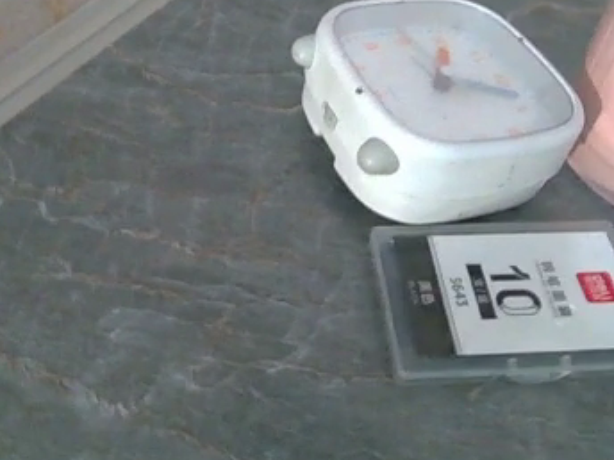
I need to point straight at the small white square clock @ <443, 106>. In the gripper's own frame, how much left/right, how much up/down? right: 6.0 cm and down: 2.7 cm
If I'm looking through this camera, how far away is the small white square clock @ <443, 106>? approximately 25.7 cm
